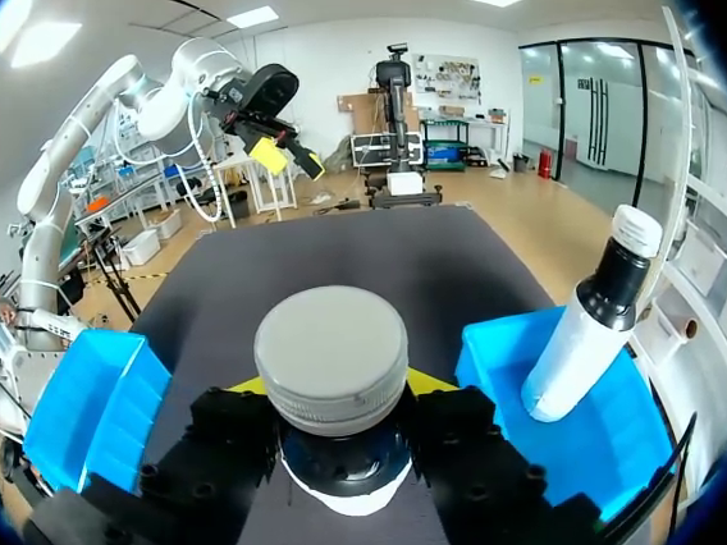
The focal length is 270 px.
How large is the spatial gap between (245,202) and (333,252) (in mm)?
2546

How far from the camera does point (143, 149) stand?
307.4 cm

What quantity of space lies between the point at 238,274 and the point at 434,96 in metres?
4.242

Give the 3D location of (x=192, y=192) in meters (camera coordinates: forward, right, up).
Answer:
(2.227, -1.694, 0.804)

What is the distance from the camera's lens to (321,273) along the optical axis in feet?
1.410

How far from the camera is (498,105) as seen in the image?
136.16 inches

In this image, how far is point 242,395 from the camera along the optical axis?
0.257 feet

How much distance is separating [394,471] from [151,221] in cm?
351.1

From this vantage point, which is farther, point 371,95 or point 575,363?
point 371,95

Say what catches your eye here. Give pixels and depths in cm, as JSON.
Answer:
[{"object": "grey cap", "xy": [333, 347], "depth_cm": 5.8}]

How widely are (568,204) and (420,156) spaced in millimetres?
2003

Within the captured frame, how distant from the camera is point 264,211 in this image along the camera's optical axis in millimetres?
2759

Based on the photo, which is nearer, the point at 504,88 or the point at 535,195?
the point at 535,195

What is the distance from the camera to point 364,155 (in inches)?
127.08

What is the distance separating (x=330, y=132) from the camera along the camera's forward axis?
3.653 meters

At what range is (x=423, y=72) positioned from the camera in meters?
3.195

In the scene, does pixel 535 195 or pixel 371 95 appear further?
pixel 371 95

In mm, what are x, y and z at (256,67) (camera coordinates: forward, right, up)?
(2947, -1566, 3088)
